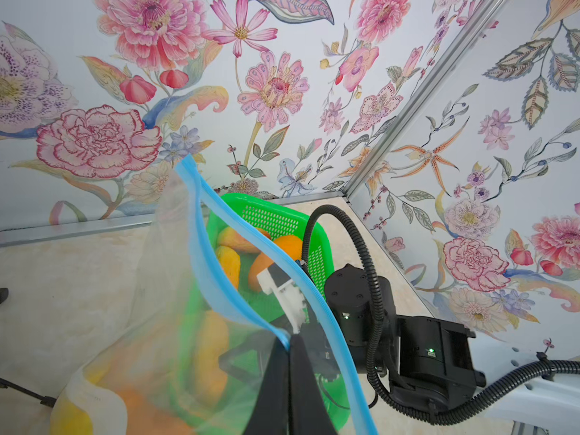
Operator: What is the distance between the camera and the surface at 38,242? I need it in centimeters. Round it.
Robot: 40 centimeters
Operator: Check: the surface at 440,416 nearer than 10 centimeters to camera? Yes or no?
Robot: No
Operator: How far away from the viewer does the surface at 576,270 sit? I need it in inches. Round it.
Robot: 21 inches
